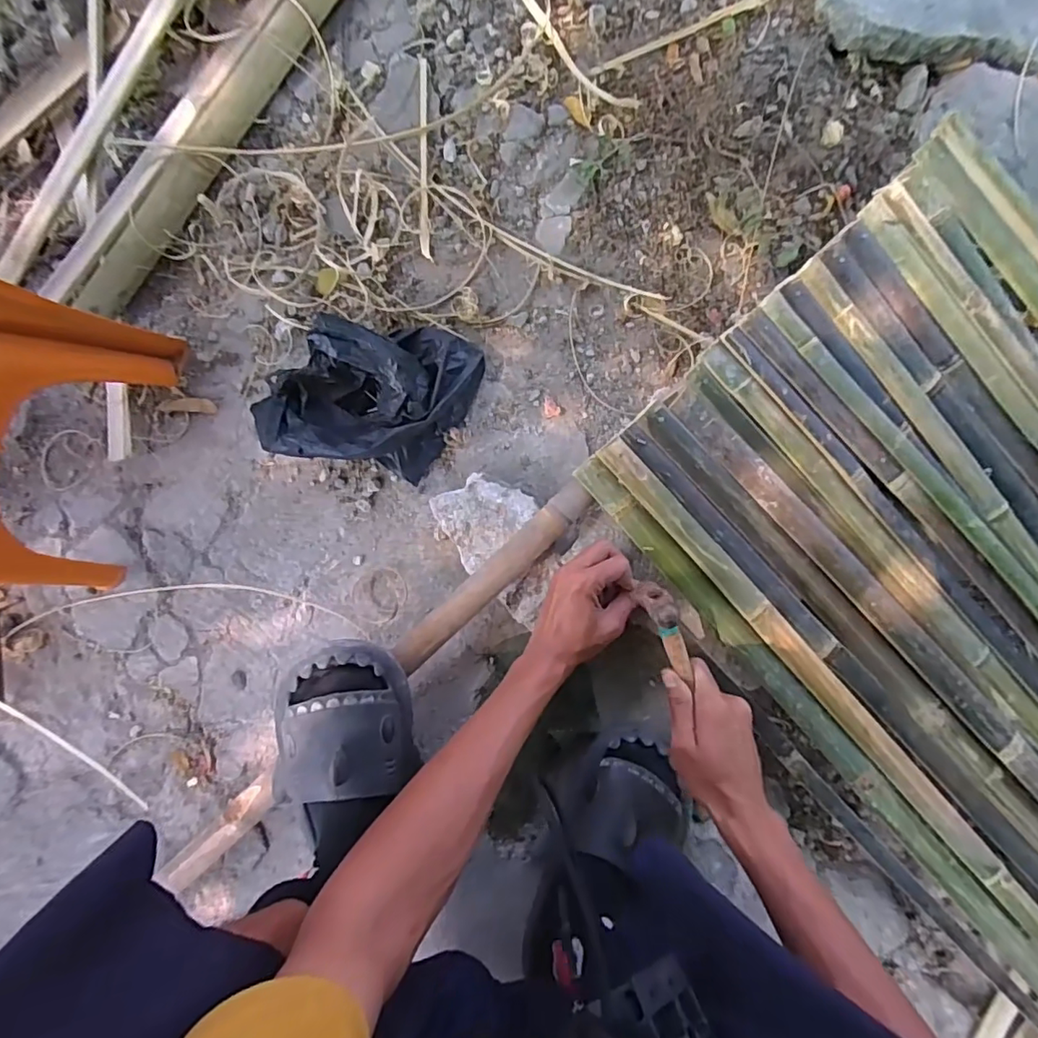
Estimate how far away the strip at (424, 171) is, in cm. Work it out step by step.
Edges: (421, 56), (425, 258)
Physical size: about 23.1 cm
Size in pixels = sqrt((425 - 421)^2 + (258 - 56)^2) = 202 px
Focal length: about 550 px
Distance = focal length * physical size / size in pixels = 550 * 23.1 / 202 = 62.9 cm
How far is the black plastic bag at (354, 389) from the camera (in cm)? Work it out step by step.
Edges: (275, 379), (465, 420)
Physical size: about 20.5 cm
Size in pixels = sqrt((465 - 275)^2 + (420 - 379)^2) = 194 px
Distance = focal length * physical size / size in pixels = 550 * 20.5 / 194 = 58.1 cm
